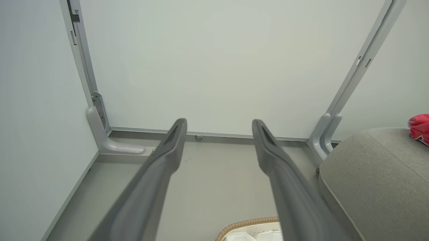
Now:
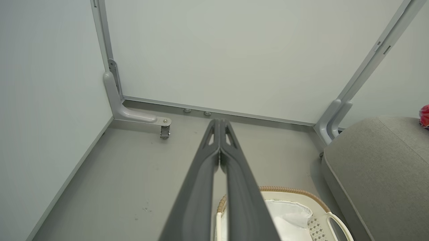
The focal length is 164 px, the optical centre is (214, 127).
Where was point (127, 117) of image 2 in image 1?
[113, 151]
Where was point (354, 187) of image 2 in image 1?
[354, 207]
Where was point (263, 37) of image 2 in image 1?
[246, 61]
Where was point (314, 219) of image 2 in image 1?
out of view
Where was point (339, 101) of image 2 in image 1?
[328, 115]
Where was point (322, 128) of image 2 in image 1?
[315, 143]
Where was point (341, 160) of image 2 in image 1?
[337, 178]
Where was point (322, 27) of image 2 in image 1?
[302, 47]
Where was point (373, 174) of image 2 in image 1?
[372, 193]
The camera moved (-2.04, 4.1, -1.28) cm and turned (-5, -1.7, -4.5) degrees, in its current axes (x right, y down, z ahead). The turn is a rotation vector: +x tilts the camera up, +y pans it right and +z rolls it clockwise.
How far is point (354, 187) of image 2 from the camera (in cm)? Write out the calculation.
In image 1: (354, 207)
Lens distortion: too large to triangulate
Estimated depth: about 45.8 cm
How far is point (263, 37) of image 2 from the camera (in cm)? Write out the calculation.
In image 1: (246, 61)
Lens distortion: small
Corrected for the turn = (246, 61) rotated by (5, 1.7, 4.5) degrees = (258, 46)
Disparity in y = 46 - 37 = 9 px, too small to triangulate
Estimated depth: about 56.7 cm
